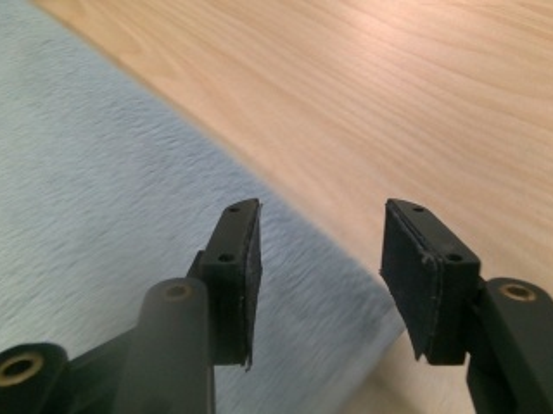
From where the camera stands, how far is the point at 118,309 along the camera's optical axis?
15.3 centimetres

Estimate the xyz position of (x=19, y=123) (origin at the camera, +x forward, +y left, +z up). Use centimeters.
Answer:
(21.8, 14.7, 4.8)

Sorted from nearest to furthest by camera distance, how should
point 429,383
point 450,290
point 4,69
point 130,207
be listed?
1. point 450,290
2. point 429,383
3. point 130,207
4. point 4,69

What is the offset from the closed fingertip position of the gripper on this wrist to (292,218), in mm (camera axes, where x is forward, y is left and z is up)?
(49, 6, 2)

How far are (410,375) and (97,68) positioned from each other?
238 mm

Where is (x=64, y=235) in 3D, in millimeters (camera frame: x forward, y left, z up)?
(174, 96, -13)

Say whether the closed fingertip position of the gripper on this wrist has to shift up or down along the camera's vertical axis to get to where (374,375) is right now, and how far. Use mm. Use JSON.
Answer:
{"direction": "down", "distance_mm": 50}

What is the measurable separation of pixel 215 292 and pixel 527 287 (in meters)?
0.058

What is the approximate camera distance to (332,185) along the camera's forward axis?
0.545 ft

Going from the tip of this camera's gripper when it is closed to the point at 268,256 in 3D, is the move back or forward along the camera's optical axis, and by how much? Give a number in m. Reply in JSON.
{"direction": "forward", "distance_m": 0.041}

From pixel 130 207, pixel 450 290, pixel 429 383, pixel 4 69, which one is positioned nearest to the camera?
pixel 450 290

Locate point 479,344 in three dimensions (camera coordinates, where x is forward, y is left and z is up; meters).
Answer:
(0.067, -0.037, -0.025)

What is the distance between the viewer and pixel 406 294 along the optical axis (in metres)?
0.086

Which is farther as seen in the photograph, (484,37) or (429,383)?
(484,37)

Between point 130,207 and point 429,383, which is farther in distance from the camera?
point 130,207

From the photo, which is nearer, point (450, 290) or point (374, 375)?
point (450, 290)

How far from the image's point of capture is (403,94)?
18.6 centimetres

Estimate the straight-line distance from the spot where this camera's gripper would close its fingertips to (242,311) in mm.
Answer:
44

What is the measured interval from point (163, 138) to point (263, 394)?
0.430ft

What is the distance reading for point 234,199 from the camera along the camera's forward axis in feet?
0.558

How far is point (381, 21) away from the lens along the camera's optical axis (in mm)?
216

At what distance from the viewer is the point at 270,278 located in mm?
148

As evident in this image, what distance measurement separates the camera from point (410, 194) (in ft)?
0.517

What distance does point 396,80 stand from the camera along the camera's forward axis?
191mm

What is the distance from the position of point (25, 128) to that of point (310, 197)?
16.9cm

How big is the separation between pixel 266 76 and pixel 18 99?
15.2 centimetres

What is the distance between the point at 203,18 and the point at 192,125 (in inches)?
3.70
